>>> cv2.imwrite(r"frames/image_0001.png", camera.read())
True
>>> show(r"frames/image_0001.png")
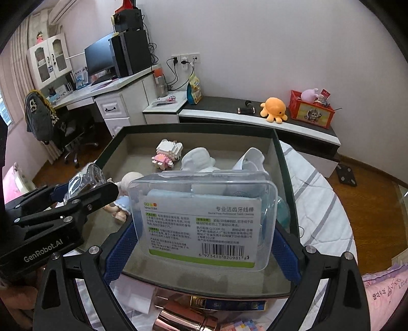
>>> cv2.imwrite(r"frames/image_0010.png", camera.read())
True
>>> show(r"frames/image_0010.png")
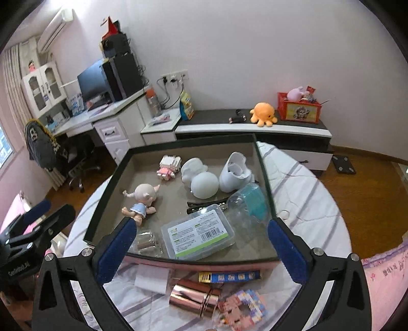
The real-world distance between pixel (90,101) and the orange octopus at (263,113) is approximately 1873 millimetres.
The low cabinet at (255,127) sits 975 millimetres from the camera.
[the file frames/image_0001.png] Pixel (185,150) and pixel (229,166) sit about 84 millimetres from each other.
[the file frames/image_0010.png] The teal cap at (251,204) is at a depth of 189 millimetres.
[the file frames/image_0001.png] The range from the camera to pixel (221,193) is 78 millimetres.
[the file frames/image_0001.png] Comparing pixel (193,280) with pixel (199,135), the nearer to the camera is pixel (193,280).
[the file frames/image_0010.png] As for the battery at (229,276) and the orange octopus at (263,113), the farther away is the orange octopus.
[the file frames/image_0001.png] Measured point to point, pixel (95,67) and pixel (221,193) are 1814 millimetres apart.
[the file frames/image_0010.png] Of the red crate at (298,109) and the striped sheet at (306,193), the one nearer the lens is the striped sheet.
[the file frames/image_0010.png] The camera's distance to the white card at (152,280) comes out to 167 millimetres.
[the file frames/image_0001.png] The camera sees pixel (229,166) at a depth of 254 millimetres.
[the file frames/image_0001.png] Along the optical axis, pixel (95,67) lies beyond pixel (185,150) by 754 millimetres.
